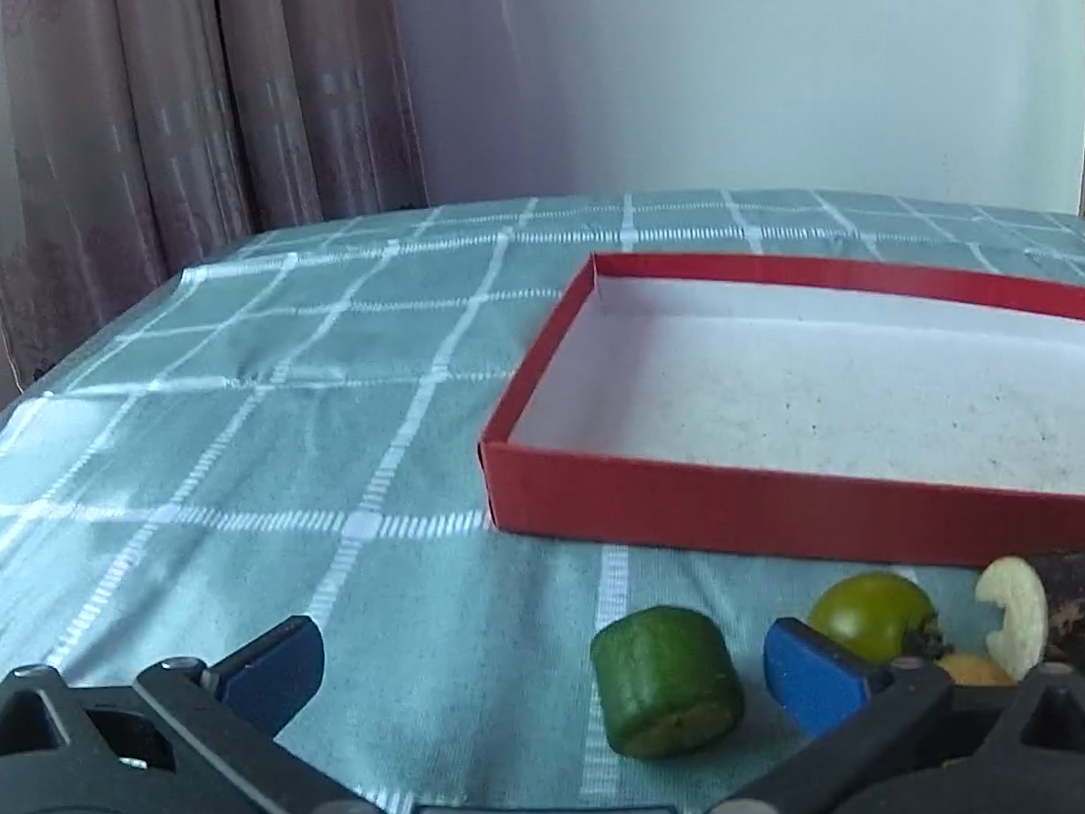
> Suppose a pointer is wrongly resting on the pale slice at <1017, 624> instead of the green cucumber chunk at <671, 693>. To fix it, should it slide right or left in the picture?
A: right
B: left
B: left
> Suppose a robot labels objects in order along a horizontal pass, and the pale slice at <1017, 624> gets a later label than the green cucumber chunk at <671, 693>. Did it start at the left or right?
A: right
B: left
B: left
